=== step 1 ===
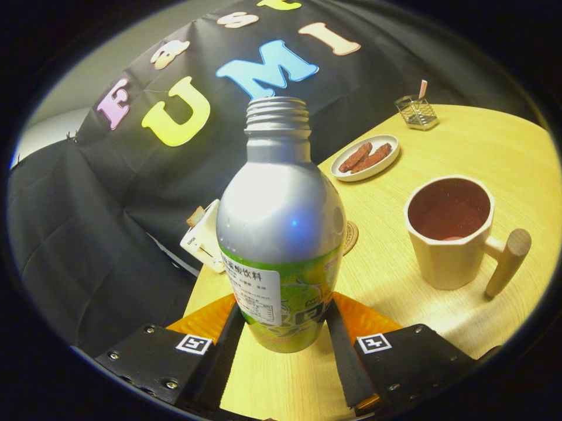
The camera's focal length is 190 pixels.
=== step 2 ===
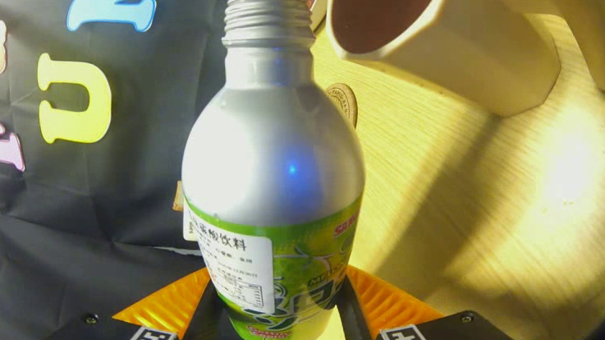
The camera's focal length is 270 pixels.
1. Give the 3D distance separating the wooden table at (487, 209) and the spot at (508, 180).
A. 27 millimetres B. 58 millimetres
A.
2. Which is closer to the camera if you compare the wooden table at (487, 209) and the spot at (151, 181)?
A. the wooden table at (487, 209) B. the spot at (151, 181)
A.
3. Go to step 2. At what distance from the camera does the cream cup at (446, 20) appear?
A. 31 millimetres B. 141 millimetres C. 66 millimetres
C.
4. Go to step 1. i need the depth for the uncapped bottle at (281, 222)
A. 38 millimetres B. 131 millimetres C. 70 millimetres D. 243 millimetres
C.
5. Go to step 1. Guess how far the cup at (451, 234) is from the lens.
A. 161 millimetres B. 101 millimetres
A.
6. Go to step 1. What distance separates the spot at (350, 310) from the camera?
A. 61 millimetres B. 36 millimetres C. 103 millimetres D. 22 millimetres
C.
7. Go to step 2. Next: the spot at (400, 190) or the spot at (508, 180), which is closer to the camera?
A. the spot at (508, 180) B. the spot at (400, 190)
A.
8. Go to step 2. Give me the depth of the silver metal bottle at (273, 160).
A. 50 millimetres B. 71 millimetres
B.
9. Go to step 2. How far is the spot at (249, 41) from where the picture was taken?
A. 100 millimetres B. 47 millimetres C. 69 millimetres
C.
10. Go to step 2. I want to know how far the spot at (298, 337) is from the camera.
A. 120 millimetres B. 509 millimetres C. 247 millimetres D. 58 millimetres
A.
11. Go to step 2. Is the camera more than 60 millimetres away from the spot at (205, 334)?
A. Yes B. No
A.
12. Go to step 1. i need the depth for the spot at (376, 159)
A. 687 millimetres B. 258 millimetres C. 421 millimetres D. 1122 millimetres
C.
